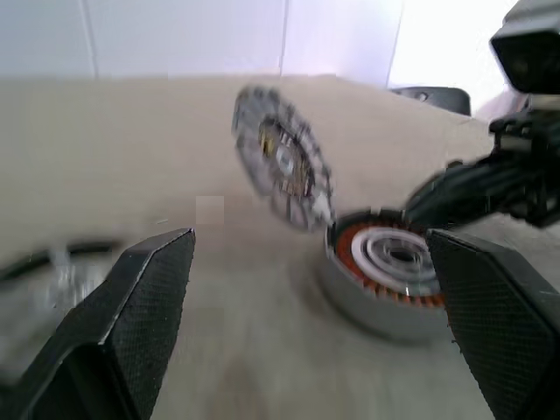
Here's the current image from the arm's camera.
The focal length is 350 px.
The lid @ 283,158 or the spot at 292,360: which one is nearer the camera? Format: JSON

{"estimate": "spot at 292,360"}

